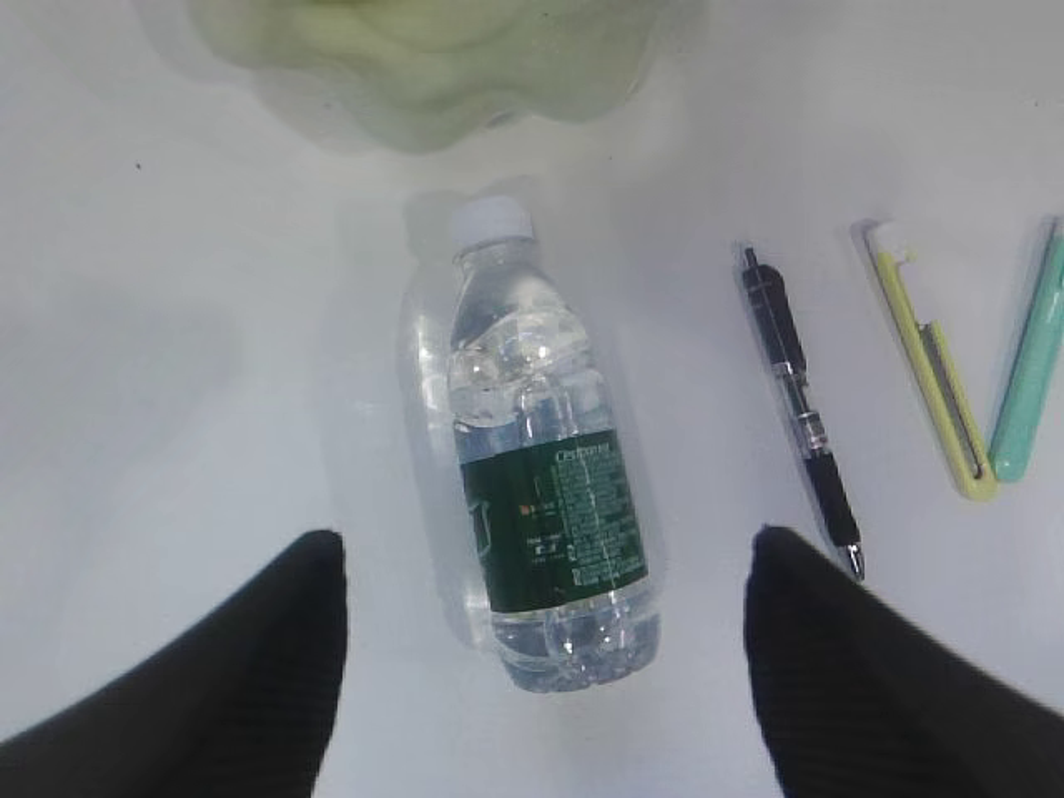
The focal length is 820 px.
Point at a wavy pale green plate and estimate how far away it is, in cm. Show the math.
Position in the image: (434, 68)
Edges: (256, 76), (640, 76)
Span in the image = 640 - 256 = 384 px
Actual span ≈ 16.4 cm
Distance = focal length · actual span / span in the image = 820 · 16.4 / 384 = 35.0 cm
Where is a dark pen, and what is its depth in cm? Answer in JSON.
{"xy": [802, 408], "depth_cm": 34.5}
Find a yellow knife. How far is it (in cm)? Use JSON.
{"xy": [931, 356], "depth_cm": 36.2}
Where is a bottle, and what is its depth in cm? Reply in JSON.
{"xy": [532, 451], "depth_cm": 27.7}
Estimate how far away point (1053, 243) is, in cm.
37.9
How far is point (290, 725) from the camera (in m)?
0.097
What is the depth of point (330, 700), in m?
0.113
